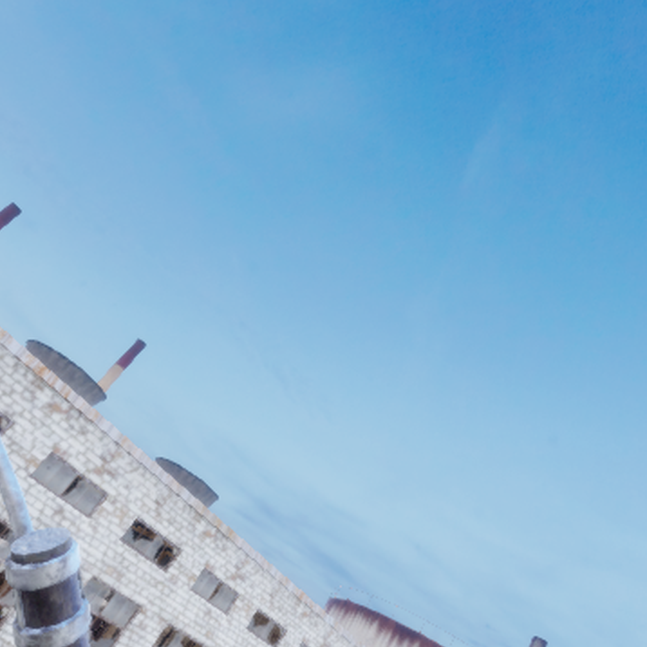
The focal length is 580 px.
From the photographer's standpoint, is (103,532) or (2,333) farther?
(103,532)

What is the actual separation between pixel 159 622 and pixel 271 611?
6634 millimetres

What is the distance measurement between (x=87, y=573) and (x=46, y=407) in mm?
6521

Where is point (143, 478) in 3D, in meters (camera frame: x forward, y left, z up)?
(22.99, 6.96, -6.24)

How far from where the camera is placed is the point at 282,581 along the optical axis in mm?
28496

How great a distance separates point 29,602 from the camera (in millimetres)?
2379

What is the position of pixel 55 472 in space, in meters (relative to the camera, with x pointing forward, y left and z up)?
(38.93, 17.45, -10.09)

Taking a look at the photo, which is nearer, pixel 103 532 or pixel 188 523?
pixel 103 532

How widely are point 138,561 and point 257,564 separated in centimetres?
664

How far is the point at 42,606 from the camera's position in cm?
238

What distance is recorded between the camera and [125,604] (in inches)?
1686

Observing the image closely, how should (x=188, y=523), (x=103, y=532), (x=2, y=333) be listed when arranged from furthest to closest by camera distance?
(x=188, y=523)
(x=103, y=532)
(x=2, y=333)

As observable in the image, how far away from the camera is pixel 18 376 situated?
64.4 feet

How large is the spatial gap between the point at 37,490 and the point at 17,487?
65.6 feet

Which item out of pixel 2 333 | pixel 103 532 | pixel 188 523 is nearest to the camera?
pixel 2 333

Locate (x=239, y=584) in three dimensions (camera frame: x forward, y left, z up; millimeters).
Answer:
(26783, 3850, -12461)

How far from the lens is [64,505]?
20.8 metres

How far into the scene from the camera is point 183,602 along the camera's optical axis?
80.5 ft

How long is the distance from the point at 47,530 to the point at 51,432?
1978cm

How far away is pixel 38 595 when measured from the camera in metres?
2.38

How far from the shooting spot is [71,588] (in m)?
2.46

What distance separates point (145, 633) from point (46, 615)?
24576 mm
